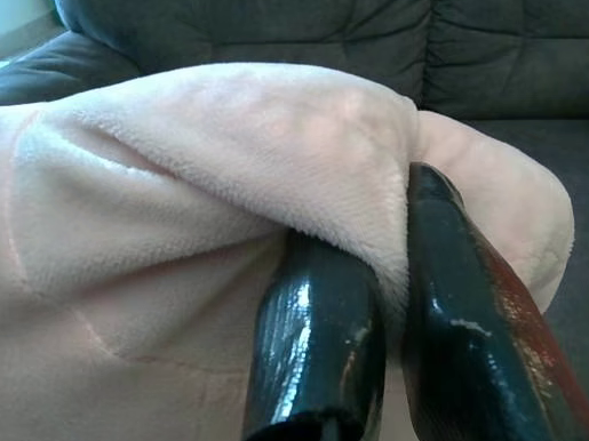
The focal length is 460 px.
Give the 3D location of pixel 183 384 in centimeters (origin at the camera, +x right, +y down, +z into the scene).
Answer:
(-2.0, 3.0, 8.7)

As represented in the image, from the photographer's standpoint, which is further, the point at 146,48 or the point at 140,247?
the point at 146,48

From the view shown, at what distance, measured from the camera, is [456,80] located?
0.80 meters

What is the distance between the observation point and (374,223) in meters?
0.06

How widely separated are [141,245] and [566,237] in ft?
0.29

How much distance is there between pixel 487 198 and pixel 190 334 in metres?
0.07

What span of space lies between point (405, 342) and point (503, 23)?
839 millimetres

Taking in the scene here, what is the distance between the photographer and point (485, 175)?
99mm

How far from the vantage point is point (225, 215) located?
72 millimetres

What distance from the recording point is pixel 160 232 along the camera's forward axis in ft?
0.25

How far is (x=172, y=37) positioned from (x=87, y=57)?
15.5cm

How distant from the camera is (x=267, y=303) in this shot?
2.46 inches

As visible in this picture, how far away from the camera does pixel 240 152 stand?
0.07 m

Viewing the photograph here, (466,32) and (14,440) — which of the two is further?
(466,32)

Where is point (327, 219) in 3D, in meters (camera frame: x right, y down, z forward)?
(0.005, 0.000, 0.063)

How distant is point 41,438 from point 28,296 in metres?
0.03

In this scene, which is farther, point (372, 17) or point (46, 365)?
point (372, 17)

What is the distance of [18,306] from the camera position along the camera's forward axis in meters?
0.08

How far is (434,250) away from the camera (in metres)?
0.06

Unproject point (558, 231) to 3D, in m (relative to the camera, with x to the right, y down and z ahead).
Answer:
(0.059, 0.002, 0.099)

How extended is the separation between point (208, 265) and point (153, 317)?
0.044 ft
